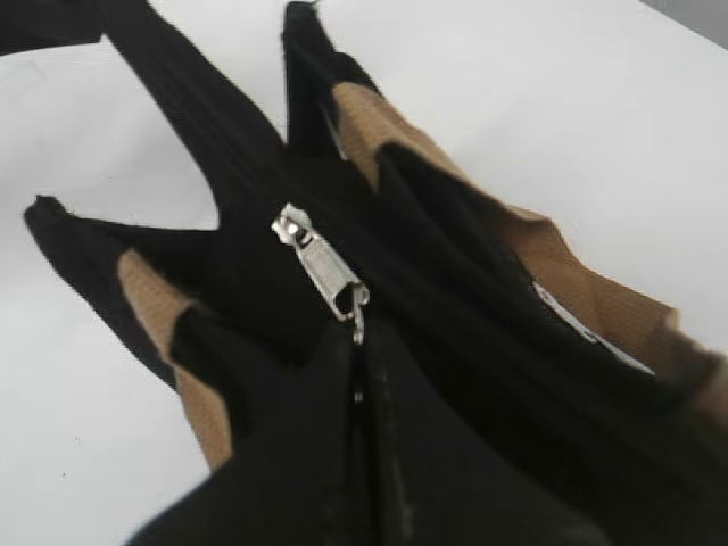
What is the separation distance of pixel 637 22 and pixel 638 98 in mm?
62

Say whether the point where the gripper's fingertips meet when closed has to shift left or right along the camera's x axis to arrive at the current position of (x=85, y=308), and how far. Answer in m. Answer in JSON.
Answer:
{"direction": "left", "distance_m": 0.176}

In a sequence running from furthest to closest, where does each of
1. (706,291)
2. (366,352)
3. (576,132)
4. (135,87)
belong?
(135,87) → (576,132) → (706,291) → (366,352)

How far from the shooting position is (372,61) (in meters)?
0.399

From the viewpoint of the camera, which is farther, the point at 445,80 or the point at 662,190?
the point at 445,80

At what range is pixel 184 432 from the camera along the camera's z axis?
12.47 inches

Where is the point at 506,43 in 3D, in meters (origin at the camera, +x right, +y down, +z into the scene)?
(0.097, -0.144, 0.387)

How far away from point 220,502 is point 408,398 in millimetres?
35

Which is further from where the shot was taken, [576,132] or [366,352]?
[576,132]

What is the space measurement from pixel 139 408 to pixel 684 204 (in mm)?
330

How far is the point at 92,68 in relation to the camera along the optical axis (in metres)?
0.440

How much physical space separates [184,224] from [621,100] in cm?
28.9

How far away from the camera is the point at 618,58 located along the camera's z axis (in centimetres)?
36.0

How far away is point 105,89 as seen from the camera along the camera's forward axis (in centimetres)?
42.8

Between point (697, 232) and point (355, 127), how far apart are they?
23.9cm

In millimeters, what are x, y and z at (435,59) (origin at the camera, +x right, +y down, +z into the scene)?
(48, -134, 391)

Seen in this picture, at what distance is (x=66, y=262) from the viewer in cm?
16.1

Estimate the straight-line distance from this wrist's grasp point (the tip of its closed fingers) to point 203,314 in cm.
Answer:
4.6

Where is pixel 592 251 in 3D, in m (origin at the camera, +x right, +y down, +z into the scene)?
(0.126, 0.000, 0.313)

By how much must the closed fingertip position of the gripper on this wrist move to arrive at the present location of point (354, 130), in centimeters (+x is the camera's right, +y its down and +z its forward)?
(-0.2, -6.0, 3.5)

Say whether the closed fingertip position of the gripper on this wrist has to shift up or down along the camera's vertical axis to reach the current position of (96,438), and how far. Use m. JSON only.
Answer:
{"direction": "down", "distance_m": 0.082}

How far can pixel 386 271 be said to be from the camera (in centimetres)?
14.0

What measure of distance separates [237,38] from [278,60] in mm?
42

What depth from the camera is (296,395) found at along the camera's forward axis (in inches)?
3.47

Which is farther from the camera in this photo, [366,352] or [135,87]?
[135,87]

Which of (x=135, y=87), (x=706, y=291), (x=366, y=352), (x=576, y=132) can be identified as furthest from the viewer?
(x=135, y=87)

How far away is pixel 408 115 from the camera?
373 mm
